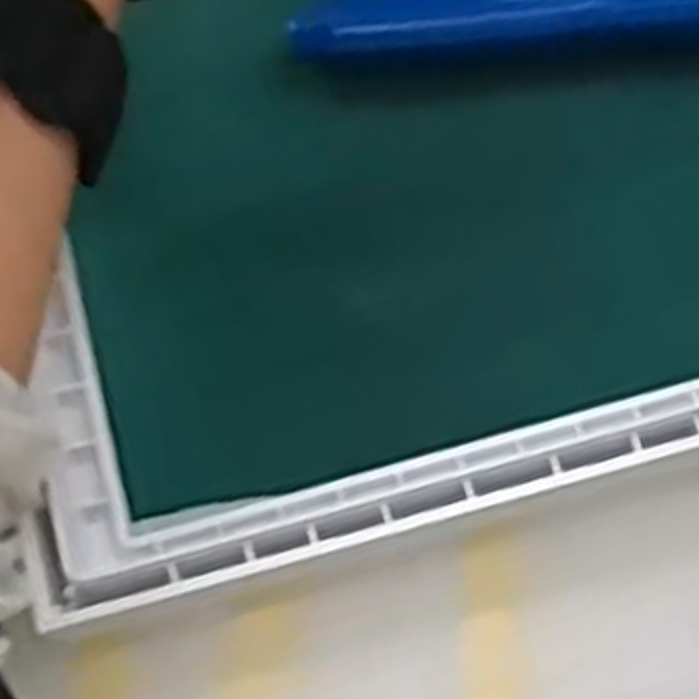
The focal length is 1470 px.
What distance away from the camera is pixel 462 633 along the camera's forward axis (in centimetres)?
35.7

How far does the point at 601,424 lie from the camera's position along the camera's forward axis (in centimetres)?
35.6

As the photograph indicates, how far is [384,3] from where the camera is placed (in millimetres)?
443

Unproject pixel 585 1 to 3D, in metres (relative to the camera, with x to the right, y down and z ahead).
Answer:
(0.070, -0.103, 0.435)

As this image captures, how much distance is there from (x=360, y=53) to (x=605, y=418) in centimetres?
14.6

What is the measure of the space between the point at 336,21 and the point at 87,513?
0.167 m

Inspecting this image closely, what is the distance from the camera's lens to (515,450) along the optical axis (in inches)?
13.91

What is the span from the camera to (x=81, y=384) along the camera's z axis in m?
0.374

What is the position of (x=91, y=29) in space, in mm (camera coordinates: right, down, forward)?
(-56, -70, 333)

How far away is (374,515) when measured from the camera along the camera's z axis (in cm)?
33.8

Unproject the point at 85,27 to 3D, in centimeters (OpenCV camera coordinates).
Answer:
(-5.7, -7.0, 33.2)

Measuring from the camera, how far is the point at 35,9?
0.321m

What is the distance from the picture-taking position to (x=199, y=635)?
1.199 ft

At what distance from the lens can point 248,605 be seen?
367mm
